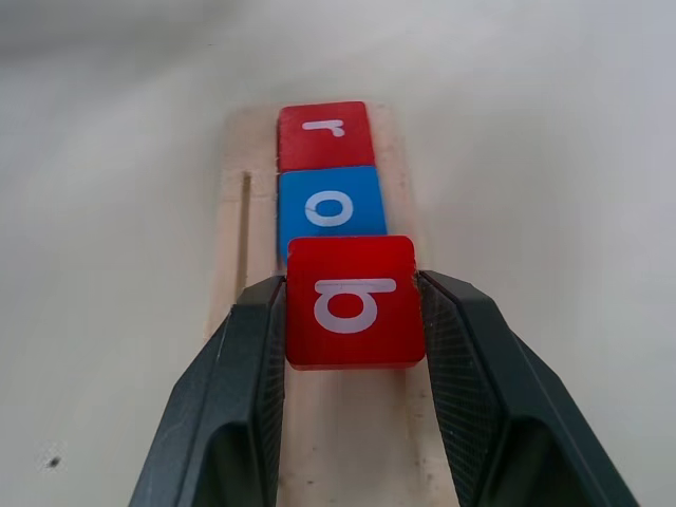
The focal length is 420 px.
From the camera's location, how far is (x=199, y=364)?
0.216 ft

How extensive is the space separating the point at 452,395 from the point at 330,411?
4.2 cm

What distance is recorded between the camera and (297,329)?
9.7 cm

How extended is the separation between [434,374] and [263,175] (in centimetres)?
8.5

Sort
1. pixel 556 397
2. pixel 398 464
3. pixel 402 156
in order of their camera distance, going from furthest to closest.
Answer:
1. pixel 402 156
2. pixel 398 464
3. pixel 556 397

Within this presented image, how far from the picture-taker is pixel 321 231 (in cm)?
11.7

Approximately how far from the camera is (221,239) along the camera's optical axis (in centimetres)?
12.9

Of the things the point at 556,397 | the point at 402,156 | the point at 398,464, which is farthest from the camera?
the point at 402,156

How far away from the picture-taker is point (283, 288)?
0.318 feet

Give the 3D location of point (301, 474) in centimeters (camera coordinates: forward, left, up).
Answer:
(9.7, 0.7, -5.2)

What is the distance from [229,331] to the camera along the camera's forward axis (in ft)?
0.233

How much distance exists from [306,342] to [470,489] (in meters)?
0.044

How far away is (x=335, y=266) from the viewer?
0.103m

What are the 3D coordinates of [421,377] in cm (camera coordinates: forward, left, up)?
(10.9, -2.3, -3.2)

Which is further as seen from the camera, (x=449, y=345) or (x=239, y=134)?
(x=239, y=134)

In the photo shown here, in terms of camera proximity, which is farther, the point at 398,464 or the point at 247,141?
the point at 247,141

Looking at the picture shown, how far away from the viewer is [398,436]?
0.101 m

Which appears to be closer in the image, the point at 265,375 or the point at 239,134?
the point at 265,375

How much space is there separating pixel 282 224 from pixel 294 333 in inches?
1.42

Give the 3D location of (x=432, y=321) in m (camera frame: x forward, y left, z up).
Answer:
(0.089, -0.021, -0.015)

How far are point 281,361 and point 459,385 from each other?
35 mm

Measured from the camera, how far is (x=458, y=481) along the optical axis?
7.2 centimetres

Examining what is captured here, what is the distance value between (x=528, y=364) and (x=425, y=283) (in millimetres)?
35
